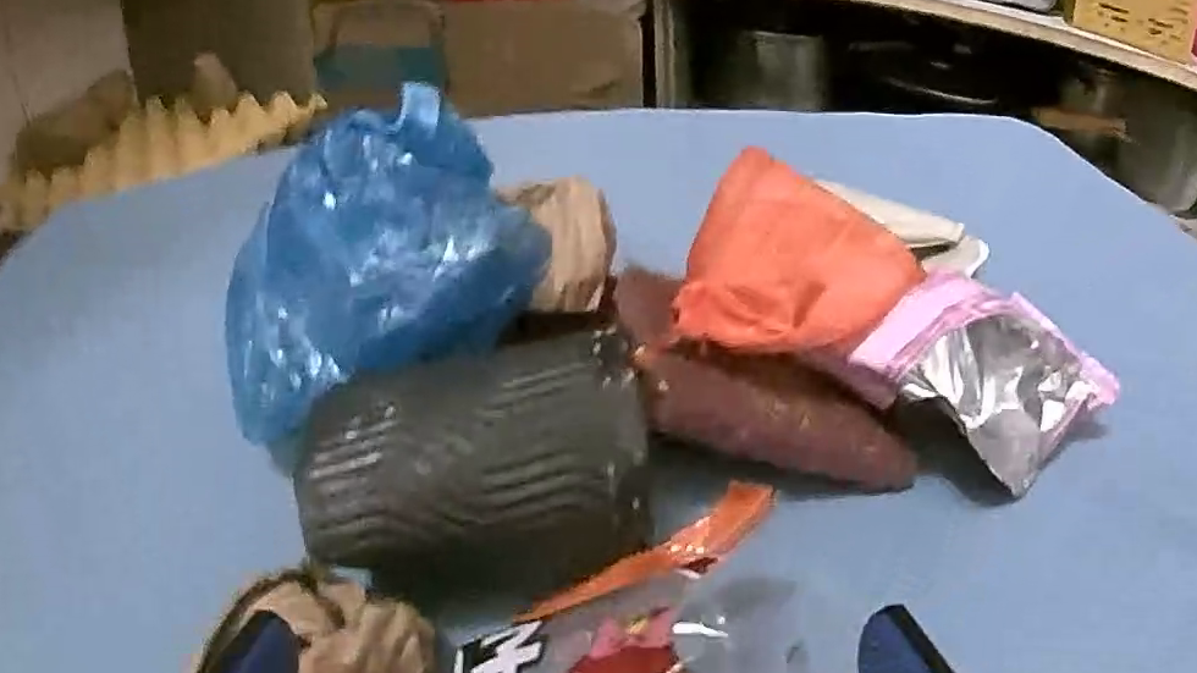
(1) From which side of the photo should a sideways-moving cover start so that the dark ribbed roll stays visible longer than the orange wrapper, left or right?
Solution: Right.
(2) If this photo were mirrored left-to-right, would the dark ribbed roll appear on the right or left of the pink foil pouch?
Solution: Right.
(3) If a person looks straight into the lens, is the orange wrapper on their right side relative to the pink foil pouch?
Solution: Yes.
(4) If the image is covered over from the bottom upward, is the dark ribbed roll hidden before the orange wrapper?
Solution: Yes.
